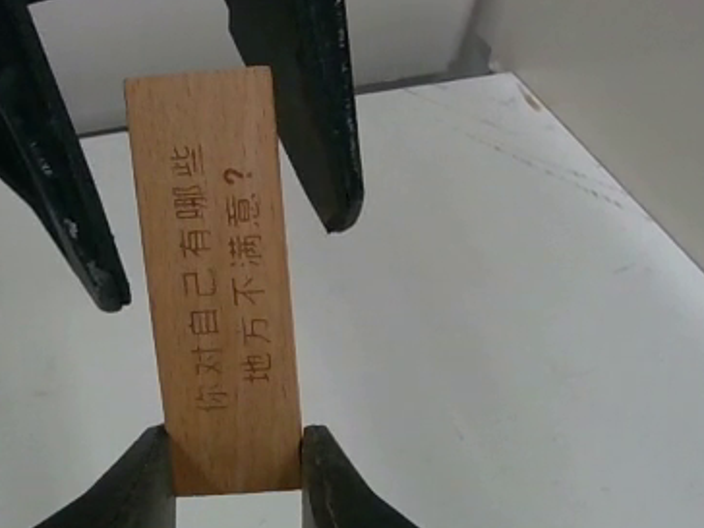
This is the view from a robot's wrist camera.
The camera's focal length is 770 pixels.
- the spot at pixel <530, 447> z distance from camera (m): 0.52
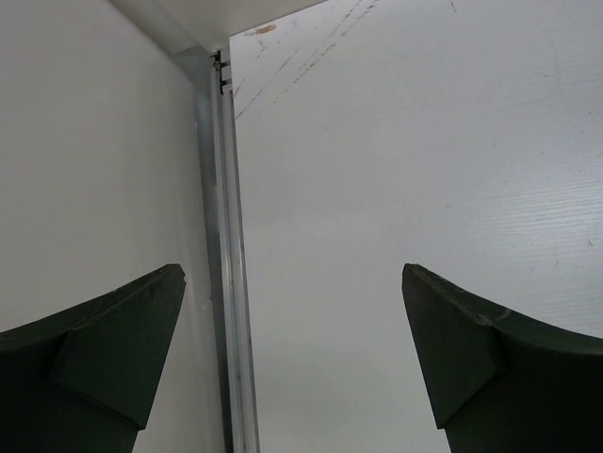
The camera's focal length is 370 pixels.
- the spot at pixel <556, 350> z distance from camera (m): 0.06
